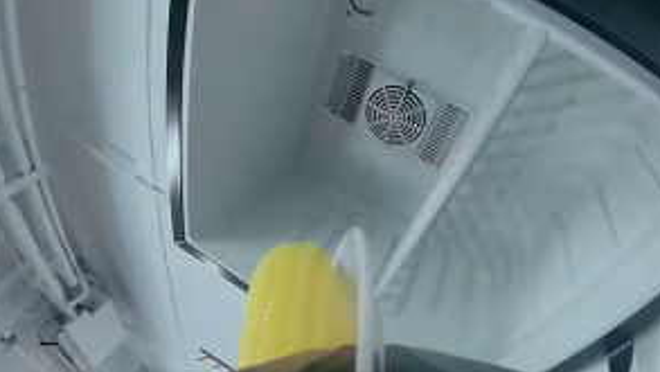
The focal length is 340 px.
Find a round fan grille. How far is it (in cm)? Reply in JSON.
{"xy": [395, 113], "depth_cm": 42.7}
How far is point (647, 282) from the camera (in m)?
0.208
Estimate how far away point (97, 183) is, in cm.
175.6
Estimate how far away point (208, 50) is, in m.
0.260
